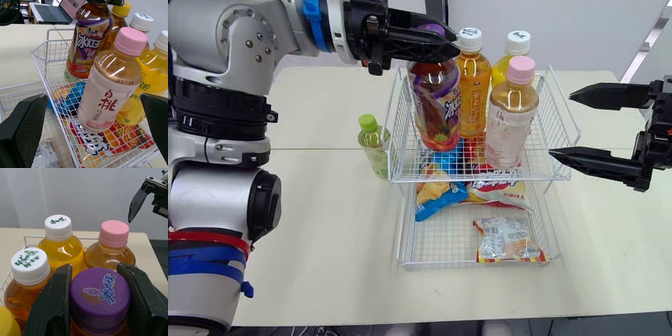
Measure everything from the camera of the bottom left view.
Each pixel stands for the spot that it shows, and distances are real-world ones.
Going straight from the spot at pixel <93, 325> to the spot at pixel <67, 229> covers 0.107 m.
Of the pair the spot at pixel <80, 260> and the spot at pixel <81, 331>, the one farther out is the spot at pixel <80, 260>.
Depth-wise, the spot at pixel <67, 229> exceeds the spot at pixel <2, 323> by 0.066 m.
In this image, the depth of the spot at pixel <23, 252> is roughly 0.125 m.
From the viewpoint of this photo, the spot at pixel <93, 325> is 0.069 m away.
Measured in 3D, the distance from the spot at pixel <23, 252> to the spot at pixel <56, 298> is 0.077 m.
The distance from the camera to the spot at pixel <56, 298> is 0.062 m.
